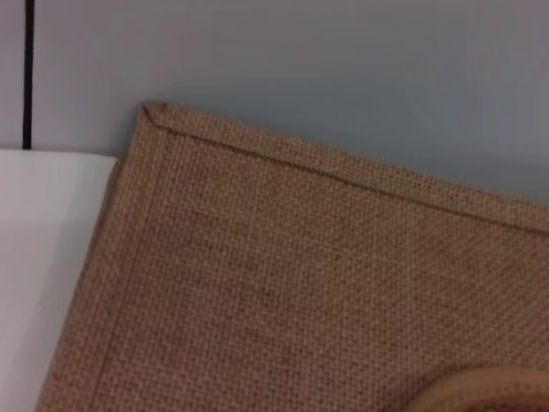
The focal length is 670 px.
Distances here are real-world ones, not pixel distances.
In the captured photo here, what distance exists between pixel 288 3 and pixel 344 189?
72mm

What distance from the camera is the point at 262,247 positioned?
0.23m

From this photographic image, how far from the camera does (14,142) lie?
0.25 meters

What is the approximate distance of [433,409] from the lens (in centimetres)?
20.4

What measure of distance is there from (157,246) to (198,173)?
34 millimetres

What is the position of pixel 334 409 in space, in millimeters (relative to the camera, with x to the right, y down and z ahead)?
(18, 60, 202)

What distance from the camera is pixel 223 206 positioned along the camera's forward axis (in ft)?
0.77

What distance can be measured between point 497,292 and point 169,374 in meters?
0.12

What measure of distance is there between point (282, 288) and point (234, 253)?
20mm

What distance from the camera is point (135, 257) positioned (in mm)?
217

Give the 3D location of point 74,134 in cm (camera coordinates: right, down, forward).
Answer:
(-7.5, -2.7, 25.1)

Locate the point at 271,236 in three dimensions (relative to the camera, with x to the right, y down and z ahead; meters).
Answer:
(-0.001, 0.011, 0.233)

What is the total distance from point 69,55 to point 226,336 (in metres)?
0.11

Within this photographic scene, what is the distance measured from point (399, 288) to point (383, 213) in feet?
0.10

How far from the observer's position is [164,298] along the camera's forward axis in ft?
0.69

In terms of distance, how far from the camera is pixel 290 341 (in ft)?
0.69

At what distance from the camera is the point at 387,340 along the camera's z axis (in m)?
0.22

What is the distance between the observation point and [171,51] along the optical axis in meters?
0.23
